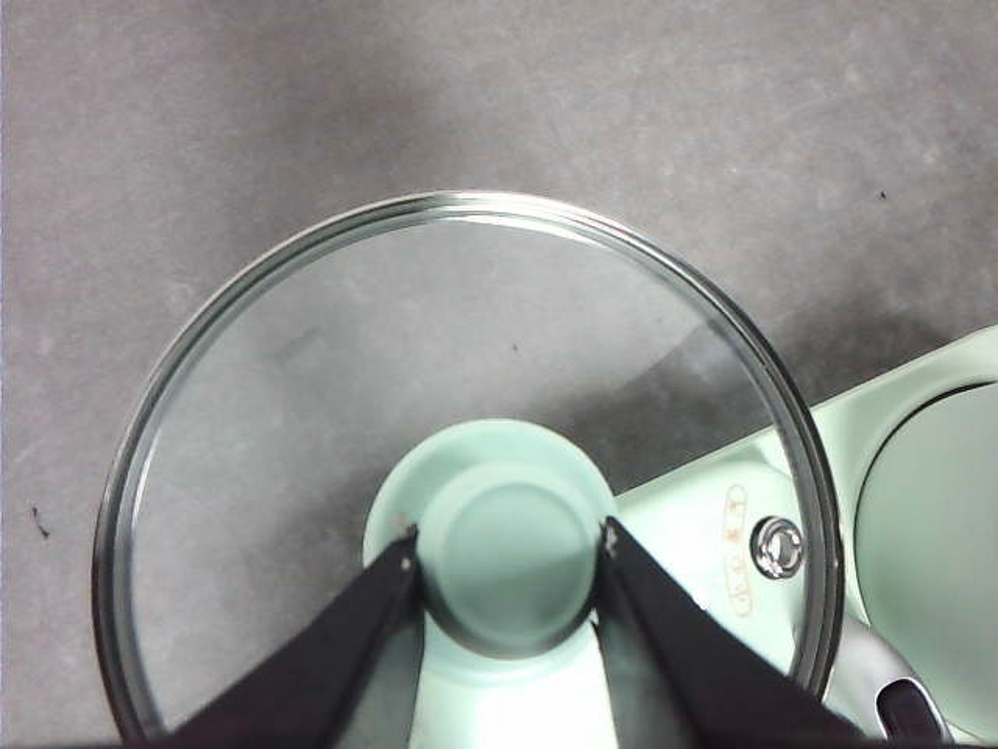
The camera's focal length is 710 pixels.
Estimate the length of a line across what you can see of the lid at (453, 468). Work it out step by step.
True size ≈ 15.0 cm
Edge pixels: (114, 468), (825, 468)
Apparent size = 825 - 114 = 711 px
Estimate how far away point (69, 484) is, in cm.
33.0
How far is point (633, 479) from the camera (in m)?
0.355
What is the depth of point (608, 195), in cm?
38.0
